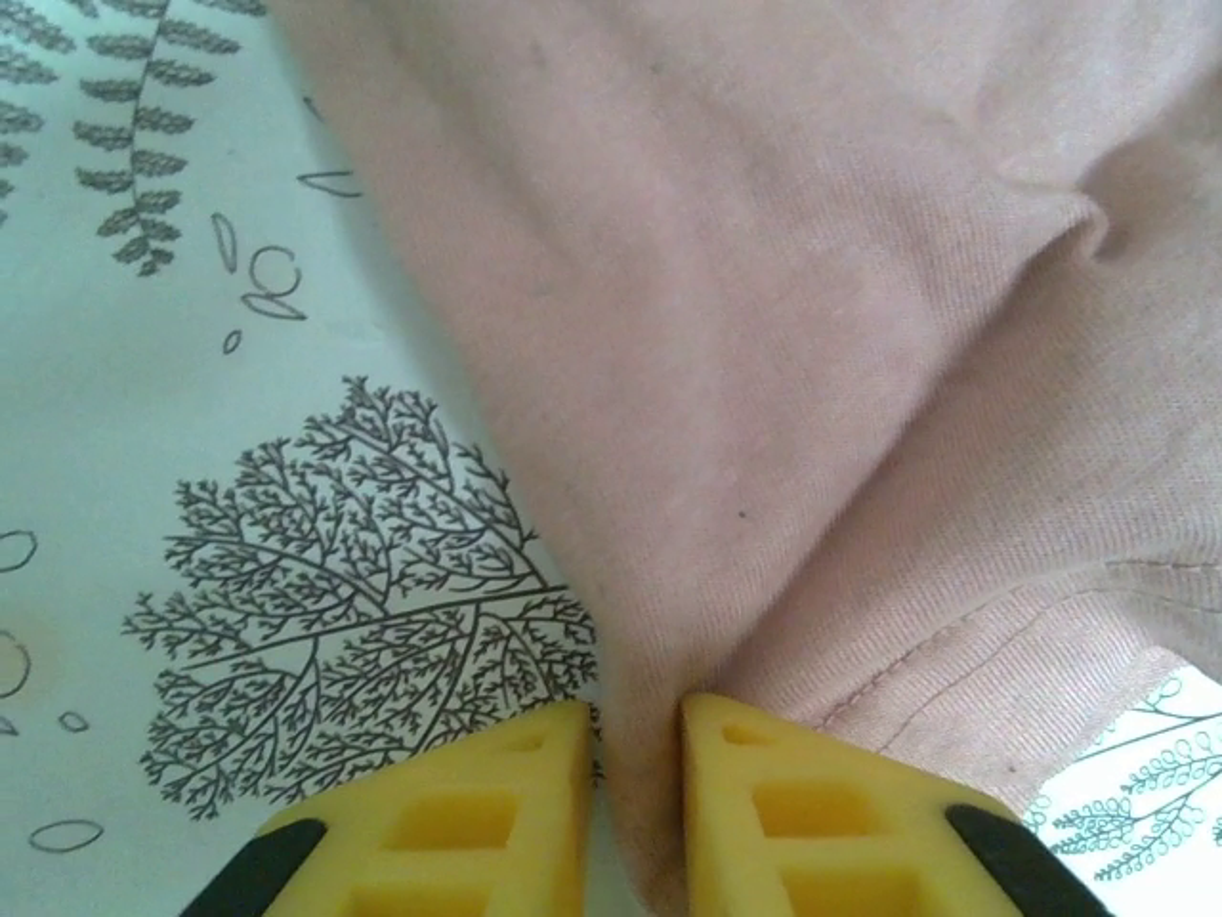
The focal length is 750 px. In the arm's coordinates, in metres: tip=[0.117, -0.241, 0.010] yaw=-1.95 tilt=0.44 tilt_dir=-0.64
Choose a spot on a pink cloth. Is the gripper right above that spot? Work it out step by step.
Pink cloth: at (764, 344)
Going straight down, the gripper lands at: (630, 728)
Gap right in the picture ~ 0.018 m
Gap up in the picture ~ 0.048 m
Picture right, in the arm's axes = (cos(yaw), sin(yaw)) = (cos(-1.95), sin(-1.95)) = (-0.370, -0.929)
Picture up, in the arm's axes = (-sin(yaw), cos(yaw)) = (0.929, -0.370)
Move = gap right * picture right + gap up * picture up = 0.018 * (-0.370, -0.929) + 0.048 * (0.929, -0.370) = (0.038, -0.034) m
Goal = tip + move = (0.117, -0.241) + (0.038, -0.034) = (0.155, -0.275) m
Length of the move = sqrt(0.038**2 + (-0.034)**2) = 0.051 m
Lined up (within 0.02 m)? 0.051 >= 0.02, so no
